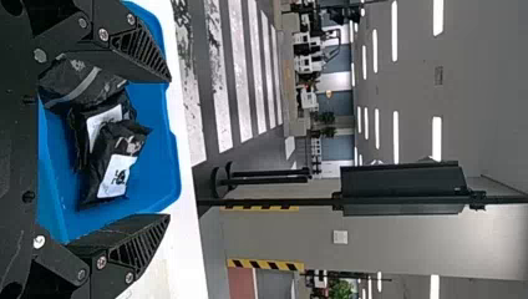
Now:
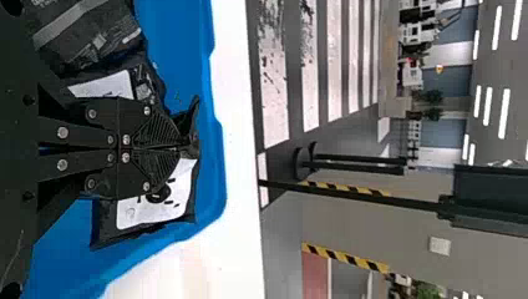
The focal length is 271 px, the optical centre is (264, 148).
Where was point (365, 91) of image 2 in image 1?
[271, 114]
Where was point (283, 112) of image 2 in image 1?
[199, 136]
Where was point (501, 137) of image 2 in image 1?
[377, 147]
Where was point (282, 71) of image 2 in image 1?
[195, 98]
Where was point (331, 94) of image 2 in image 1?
[241, 117]
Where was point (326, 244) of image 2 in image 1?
[249, 256]
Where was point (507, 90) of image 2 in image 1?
[376, 109]
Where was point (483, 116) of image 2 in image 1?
[364, 131]
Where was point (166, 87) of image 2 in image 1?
[136, 112]
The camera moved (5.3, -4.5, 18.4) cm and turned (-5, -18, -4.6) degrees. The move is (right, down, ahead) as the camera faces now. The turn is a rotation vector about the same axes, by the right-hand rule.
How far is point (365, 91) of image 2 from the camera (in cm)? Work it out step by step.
Match in image 1: (271, 114)
Lens distortion: small
With the camera's turn undone = (271, 114) rotated by (5, 18, 4.6) degrees = (365, 91)
Parallax in x = 365 − 365 = 0 px, too small to triangulate
Estimated depth ≈ 483.8 cm
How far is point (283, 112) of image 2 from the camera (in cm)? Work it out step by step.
Match in image 1: (199, 136)
Lens distortion: small
With the camera's turn undone = (199, 136) rotated by (5, 18, 4.6) degrees = (287, 111)
Parallax in x = 287 − 283 = 4 px, too small to triangulate
Estimated depth ≈ 222.4 cm
